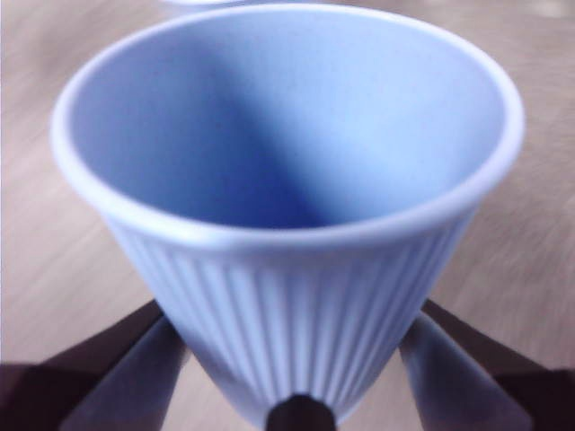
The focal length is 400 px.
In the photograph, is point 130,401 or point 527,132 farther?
point 527,132

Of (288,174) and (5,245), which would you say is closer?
(288,174)

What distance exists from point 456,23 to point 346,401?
0.274m

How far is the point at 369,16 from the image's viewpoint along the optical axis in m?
0.091

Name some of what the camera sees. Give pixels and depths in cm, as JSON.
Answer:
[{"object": "cup", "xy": [296, 233], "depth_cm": 5.3}]

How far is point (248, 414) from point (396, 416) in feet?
0.402

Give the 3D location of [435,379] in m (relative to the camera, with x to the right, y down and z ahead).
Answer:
(0.034, 0.041, 0.100)

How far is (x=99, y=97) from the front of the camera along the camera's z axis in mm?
76

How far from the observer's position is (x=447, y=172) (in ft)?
0.278

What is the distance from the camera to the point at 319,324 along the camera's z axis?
6.7 centimetres

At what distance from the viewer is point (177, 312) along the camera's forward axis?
7.6 cm

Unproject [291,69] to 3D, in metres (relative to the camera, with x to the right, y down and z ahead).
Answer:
(-0.001, -0.037, 0.103)

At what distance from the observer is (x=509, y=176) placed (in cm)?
23.3

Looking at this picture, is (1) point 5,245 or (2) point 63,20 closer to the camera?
(1) point 5,245

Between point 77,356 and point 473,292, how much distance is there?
19.0 centimetres

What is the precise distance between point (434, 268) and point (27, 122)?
1.128ft

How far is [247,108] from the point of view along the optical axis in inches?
4.23

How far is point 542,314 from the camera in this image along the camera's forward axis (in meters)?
0.204
